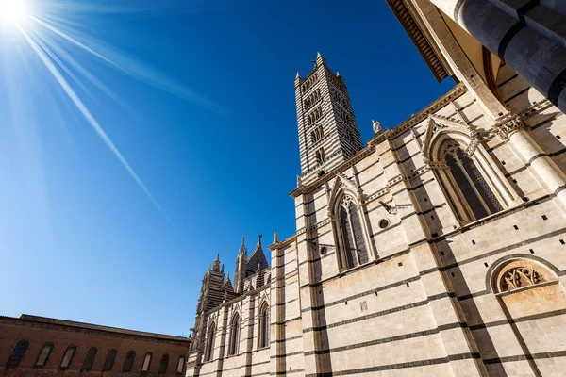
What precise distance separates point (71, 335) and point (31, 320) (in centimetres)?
408

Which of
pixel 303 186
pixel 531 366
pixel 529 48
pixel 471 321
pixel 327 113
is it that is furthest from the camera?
pixel 327 113

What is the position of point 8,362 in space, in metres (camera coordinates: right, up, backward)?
(-26.59, -16.83, -25.00)

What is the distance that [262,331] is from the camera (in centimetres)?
1983

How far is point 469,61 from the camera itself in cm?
983

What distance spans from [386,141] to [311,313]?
927 centimetres

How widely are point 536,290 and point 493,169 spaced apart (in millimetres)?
3995

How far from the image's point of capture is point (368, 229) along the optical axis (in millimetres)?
12359

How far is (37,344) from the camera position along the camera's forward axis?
27.0 m

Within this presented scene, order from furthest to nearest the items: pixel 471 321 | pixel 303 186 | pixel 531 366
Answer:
pixel 303 186 → pixel 471 321 → pixel 531 366

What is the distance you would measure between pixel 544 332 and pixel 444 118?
809 cm

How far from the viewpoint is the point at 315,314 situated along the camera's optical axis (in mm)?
12711

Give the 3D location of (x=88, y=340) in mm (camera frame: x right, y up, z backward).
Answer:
(-22188, -17353, -29453)

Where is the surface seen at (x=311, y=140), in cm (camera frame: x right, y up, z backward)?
(239, 396, -2147)

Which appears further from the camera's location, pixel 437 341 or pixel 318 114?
pixel 318 114

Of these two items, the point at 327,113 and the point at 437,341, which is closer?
the point at 437,341

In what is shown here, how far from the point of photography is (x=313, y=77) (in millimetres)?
26062

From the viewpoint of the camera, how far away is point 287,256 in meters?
18.1

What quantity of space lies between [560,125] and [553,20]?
26.0 feet

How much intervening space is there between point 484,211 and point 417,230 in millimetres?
2306

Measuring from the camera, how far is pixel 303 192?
55.1 feet

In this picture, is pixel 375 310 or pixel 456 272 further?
pixel 375 310

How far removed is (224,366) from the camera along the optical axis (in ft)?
70.6
